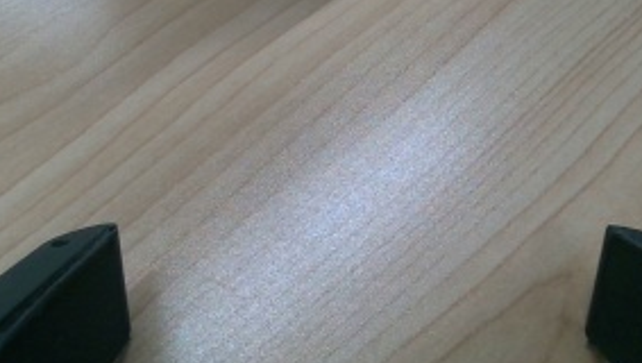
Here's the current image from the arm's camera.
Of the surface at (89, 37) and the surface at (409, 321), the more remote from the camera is the surface at (89, 37).
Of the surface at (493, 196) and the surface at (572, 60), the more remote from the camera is the surface at (572, 60).
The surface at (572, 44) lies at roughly 13.8 cm from the camera.
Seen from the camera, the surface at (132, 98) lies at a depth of 12.7 cm.
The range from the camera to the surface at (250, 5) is 14.5 cm.
